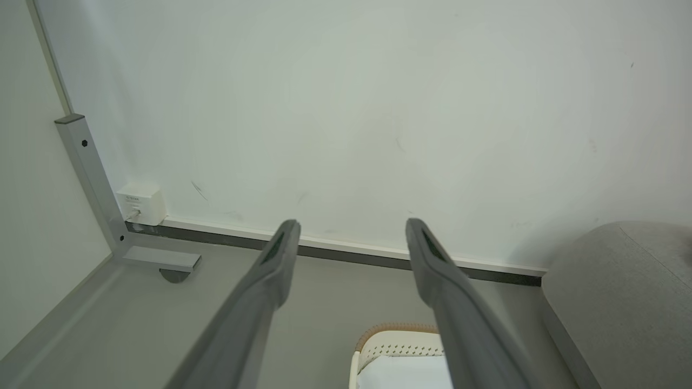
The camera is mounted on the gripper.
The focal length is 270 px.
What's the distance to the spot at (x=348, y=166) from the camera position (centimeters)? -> 62.3 centimeters.
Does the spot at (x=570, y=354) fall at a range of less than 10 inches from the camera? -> No.
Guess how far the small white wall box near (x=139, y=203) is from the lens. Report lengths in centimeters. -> 65.3 centimeters.
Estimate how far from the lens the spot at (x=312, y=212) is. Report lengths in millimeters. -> 701 millimeters.
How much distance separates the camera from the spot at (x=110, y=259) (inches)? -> 22.7 inches.
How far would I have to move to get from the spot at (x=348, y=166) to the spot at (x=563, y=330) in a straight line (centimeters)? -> 60.7 centimeters.
